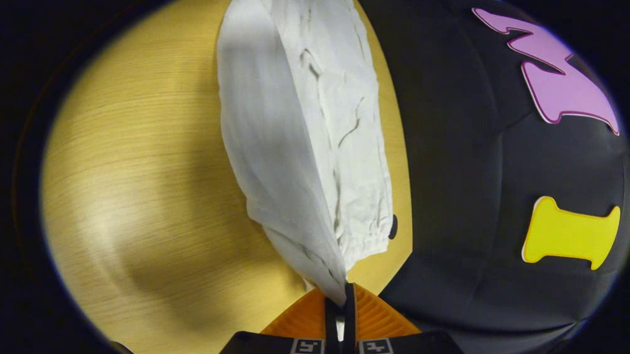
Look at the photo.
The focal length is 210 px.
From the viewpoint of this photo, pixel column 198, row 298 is 10 cm away.
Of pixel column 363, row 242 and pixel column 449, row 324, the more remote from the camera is pixel column 449, row 324.
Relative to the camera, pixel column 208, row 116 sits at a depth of 13 cm.
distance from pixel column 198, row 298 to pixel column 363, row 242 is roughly 21 cm
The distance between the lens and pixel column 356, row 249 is 24 cm.
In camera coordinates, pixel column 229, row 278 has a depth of 13 cm.
